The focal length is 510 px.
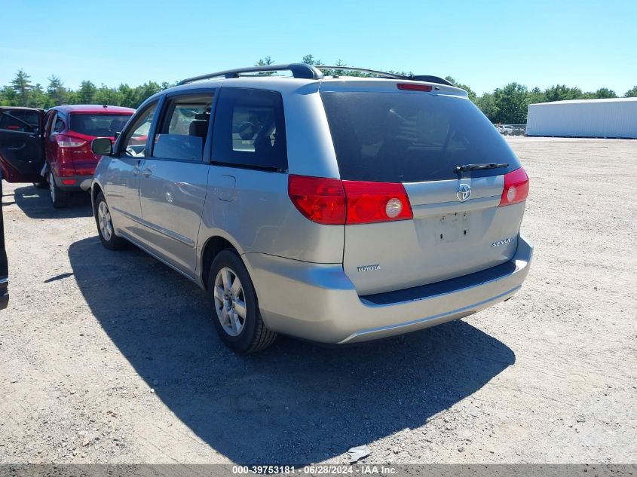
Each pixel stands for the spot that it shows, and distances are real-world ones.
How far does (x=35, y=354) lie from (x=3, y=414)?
2.52 ft

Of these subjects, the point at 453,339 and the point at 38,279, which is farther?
the point at 38,279

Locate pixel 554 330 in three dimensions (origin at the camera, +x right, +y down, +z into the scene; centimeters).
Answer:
(194, 76, 422)

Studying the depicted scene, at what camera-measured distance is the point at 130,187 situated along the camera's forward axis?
5.19 metres

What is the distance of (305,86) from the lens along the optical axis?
3.20m

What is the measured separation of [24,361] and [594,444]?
3.71 m

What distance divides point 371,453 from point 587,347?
216 cm

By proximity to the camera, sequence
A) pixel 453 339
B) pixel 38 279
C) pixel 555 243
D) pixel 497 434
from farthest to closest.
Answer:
pixel 555 243 > pixel 38 279 > pixel 453 339 > pixel 497 434

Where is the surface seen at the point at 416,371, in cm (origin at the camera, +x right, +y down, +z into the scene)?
(68, 93, 357)

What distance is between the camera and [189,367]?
11.8ft

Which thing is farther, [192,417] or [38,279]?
[38,279]

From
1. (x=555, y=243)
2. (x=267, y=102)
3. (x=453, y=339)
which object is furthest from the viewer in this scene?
(x=555, y=243)

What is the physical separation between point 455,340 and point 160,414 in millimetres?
2281

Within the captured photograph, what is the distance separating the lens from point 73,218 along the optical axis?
862 centimetres

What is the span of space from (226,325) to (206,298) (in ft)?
3.69

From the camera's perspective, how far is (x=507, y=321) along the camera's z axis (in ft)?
14.5

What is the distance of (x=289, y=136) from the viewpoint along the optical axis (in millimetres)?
3115

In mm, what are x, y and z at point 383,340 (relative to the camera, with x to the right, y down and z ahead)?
(513, 811, 4051)

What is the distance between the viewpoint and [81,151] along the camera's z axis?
866 cm

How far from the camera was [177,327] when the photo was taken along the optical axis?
425 cm

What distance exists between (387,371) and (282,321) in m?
0.90

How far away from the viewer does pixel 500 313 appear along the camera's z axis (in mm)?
4613
